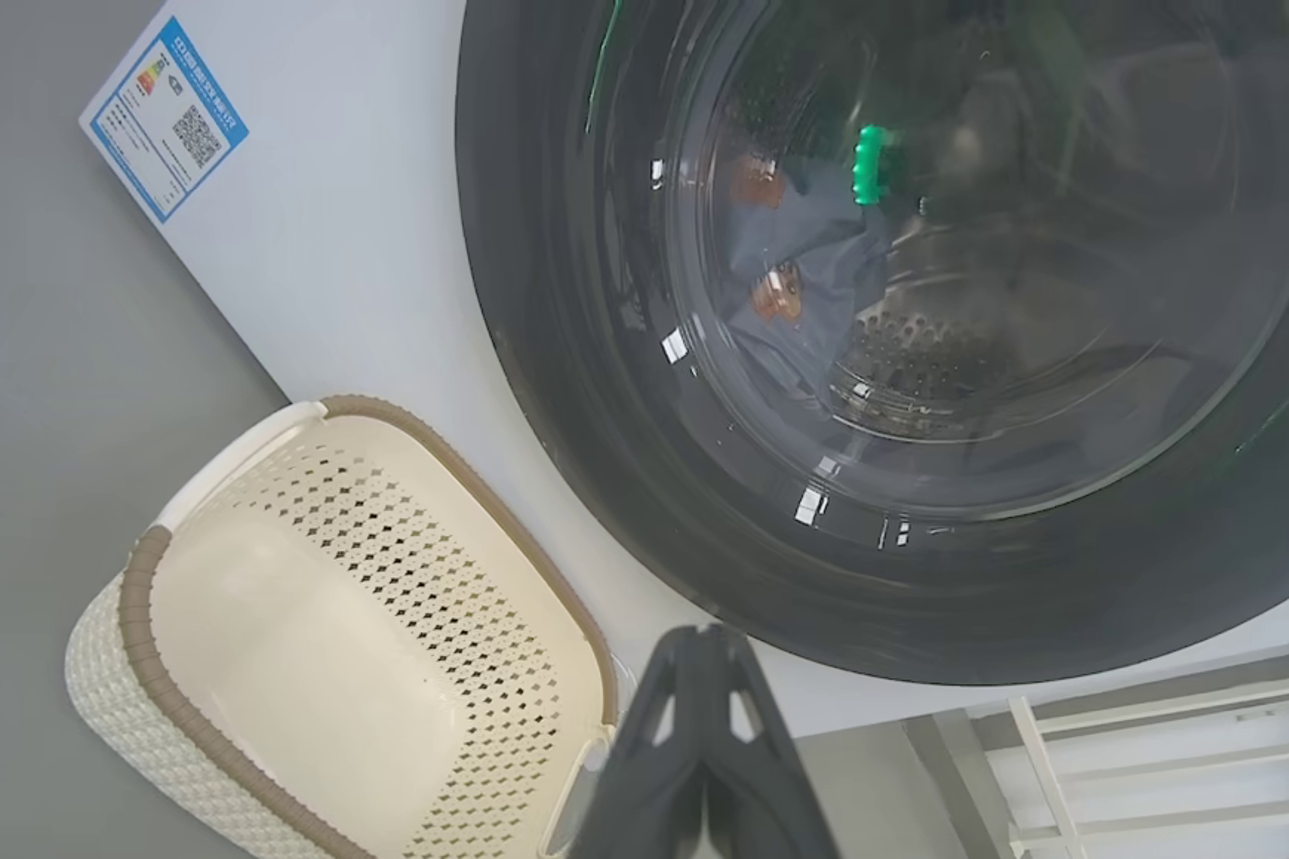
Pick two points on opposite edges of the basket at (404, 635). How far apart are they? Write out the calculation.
Physical size ≈ 23.4 cm
Opposite edges: (239, 844), (504, 510)
Size in pixels = √((504 − 239)² + (844 − 510)²) = 426 px
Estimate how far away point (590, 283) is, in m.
0.36
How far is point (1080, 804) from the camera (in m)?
1.71
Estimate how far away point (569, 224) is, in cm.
35.0
